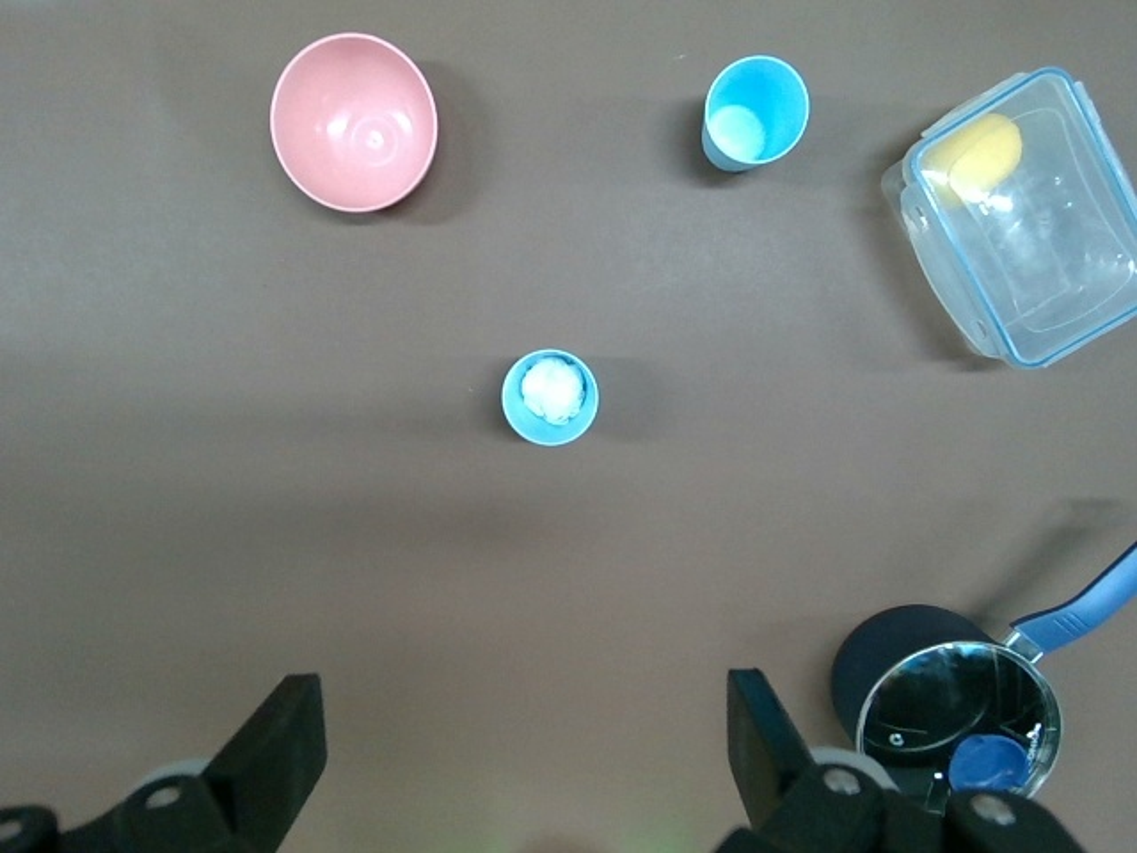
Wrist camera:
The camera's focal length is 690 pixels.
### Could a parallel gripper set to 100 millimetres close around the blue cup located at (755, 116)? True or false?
True

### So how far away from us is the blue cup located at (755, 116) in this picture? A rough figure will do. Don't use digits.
Five hundred seventy-one millimetres

